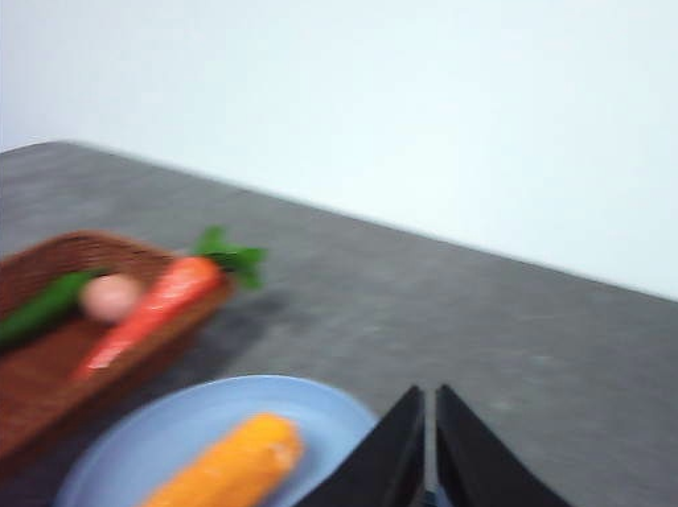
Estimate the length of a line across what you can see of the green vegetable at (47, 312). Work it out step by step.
Physical span: about 2.8 cm
Endpoints: (35, 295), (55, 322)
Apparent span = sqrt((55 - 35)^2 + (322 - 295)^2) = 34 px
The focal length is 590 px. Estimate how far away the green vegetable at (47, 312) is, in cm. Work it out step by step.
Depth = focal length * physical span / apparent span = 590 * 2.8 / 34 = 48.6 cm
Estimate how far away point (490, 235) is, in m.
0.766
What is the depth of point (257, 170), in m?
0.866
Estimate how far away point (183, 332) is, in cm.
47.1
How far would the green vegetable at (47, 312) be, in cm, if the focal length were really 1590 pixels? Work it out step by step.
Depth = focal length * physical span / apparent span = 1590 * 2.8 / 34 = 130.9 cm
